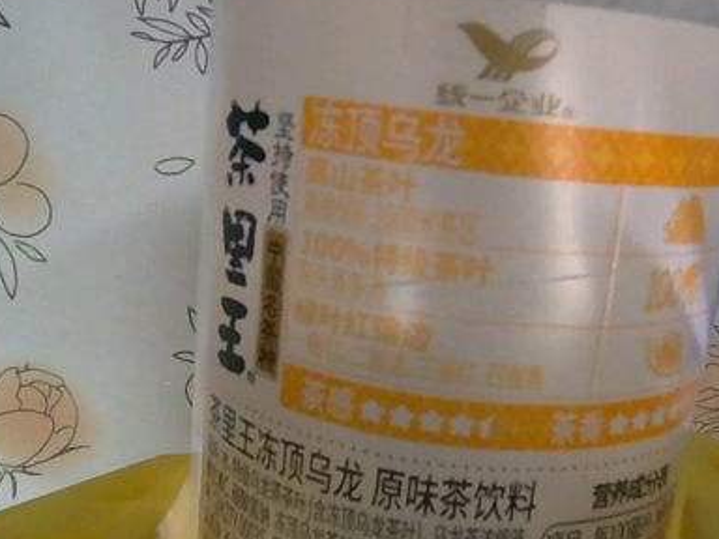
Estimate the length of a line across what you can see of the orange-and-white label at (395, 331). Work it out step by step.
Actual size ≈ 5.0 cm
Edges: (204, 318), (703, 353)
Size in the image = √((703 - 204)² + (353 - 318)²) = 500 px
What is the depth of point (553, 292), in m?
0.061
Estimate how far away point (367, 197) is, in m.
0.061
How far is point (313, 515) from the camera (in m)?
0.066
